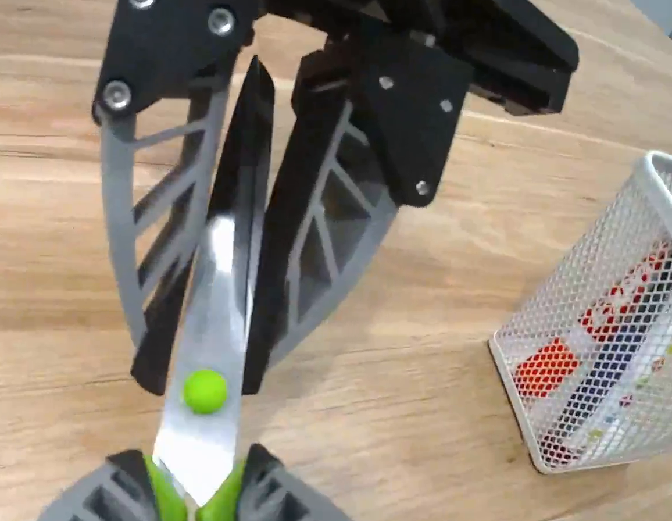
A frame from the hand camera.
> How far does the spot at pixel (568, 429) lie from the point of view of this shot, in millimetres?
234mm
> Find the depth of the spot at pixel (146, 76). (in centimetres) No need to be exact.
10cm
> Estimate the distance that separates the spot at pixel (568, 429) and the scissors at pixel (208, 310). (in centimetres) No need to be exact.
17cm
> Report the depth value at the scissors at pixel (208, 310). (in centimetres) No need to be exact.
13cm
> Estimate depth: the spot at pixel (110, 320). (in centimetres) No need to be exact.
20cm
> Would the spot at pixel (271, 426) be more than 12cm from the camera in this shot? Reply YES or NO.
YES
